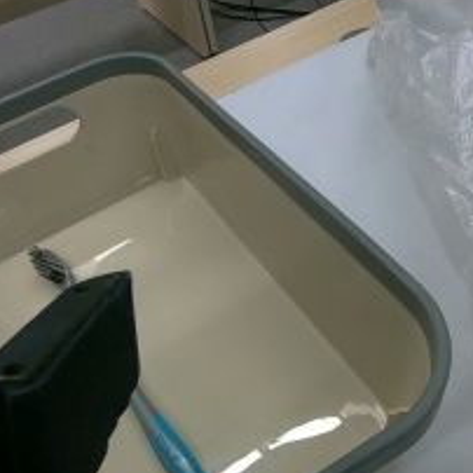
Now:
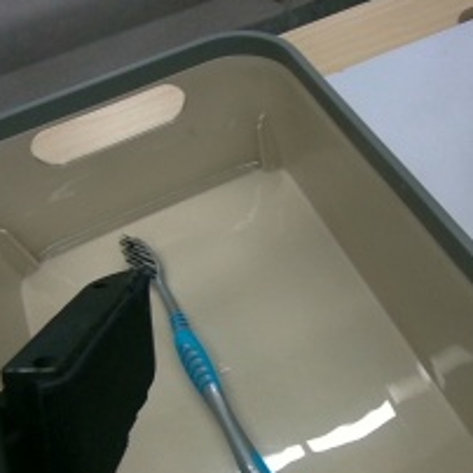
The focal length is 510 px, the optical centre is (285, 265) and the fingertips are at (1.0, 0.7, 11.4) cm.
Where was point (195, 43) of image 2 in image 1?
[82, 66]
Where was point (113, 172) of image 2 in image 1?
[20, 191]
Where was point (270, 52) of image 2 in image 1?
[151, 70]
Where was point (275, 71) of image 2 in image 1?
[158, 87]
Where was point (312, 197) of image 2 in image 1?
[212, 201]
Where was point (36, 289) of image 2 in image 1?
out of view
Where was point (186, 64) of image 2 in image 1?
[76, 86]
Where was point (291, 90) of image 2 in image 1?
[175, 103]
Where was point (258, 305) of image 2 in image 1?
[165, 297]
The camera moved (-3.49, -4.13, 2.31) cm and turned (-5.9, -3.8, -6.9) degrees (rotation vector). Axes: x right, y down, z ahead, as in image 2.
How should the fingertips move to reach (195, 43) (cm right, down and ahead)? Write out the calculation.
Match in image 1: (82, 66)
Lens distortion: small
Without the rotation = (82, 66) rotated by (5.9, 3.8, 6.9) degrees = (140, -14)
Parallax in y = -14 - 43 = -57 px
Pixels from centre = -14 - 265 = -279 px
Depth = (focal length × move down - pixels from centre × move ahead) / parallax = (510 × (-4.13) - (-279) × 2.31) / (-57) = (-2106.3 - (-644.49)) / (-57) = -1461.81 / (-57) = 25.6 cm
Right of the camera = (x - centre x) × depth / focal length = (195 - 285) × 25.6 / 510 = -4.5 cm
Down from the camera = (y - centre y) × depth / focal length = (43 - 265) × 25.6 / 510 = -11.1 cm
Offset = (right, down, depth) - fingertips = (-4.5, -11.1, 25.6) - (1.0, 0.7, 11.4) = (-5.5, -11.8, 14.2) cm
If I closed now, would that point be between the fingertips? no
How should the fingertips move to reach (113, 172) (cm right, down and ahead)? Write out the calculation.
Match in image 1: (20, 191)
Lens distortion: small
Without the rotation = (20, 191) rotated by (5.9, 3.8, 6.9) degrees = (70, 110)
Parallax in y = 110 - 172 = -62 px
Pixels from centre = 110 - 265 = -155 px
Depth = (focal length × move down - pixels from centre × move ahead) / parallax = (510 × (-4.13) - (-155) × 2.31) / (-62) = (-2106.3 - (-358.05)) / (-62) = -1748.25 / (-62) = 28.2 cm
Right of the camera = (x - centre x) × depth / focal length = (113 - 285) × 28.2 / 510 = -9.5 cm
Down from the camera = (y - centre y) × depth / focal length = (172 - 265) × 28.2 / 510 = -5.1 cm
Offset = (right, down, depth) - fingertips = (-9.5, -5.1, 28.2) - (1.0, 0.7, 11.4) = (-10.5, -5.8, 16.8) cm
If I closed now, would that point be between the fingertips? no
